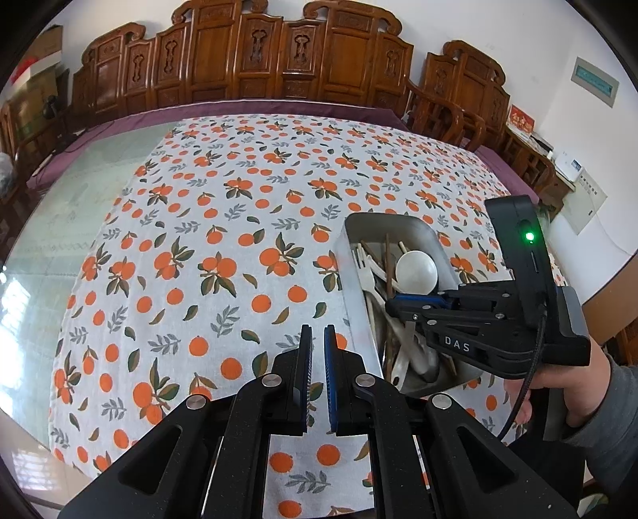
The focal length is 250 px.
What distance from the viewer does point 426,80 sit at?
986mm

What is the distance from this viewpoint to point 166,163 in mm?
388

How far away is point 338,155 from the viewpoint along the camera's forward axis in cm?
46.7

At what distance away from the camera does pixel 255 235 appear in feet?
1.01

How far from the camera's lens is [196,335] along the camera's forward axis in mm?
220

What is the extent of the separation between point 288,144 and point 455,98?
4.293 ft

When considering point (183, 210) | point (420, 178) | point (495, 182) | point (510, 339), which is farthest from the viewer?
point (495, 182)

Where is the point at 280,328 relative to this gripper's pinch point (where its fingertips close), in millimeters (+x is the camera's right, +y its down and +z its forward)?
(-38, 22, 111)

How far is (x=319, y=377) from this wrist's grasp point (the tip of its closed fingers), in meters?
0.11

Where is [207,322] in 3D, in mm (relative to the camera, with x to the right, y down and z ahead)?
(-115, 52, 231)

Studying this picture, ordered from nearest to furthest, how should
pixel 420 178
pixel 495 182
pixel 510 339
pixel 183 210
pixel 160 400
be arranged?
pixel 510 339, pixel 160 400, pixel 183 210, pixel 420 178, pixel 495 182

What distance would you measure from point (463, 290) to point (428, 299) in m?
0.03

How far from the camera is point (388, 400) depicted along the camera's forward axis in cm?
6.6

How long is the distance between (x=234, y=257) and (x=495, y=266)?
41.9cm

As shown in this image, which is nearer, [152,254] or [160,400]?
[160,400]

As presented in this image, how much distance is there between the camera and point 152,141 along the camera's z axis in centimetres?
44.6

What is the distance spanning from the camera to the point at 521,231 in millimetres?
95

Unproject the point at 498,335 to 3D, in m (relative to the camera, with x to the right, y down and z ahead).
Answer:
(0.106, 0.038, 0.113)

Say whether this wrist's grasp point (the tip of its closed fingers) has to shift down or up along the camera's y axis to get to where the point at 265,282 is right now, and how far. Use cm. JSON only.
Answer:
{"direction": "up", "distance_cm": 2.2}

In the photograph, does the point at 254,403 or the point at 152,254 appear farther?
the point at 152,254

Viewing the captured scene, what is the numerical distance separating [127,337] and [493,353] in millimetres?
323

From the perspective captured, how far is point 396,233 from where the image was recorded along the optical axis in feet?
1.03

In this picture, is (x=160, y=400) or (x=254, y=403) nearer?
(x=254, y=403)

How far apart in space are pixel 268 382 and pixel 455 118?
39.24 inches

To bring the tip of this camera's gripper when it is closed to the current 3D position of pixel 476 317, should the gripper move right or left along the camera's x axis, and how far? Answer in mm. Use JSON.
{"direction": "right", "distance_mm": 108}

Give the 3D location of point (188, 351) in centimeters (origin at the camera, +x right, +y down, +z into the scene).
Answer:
(-13.0, 7.9, 21.0)

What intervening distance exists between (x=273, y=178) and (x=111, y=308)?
315 millimetres
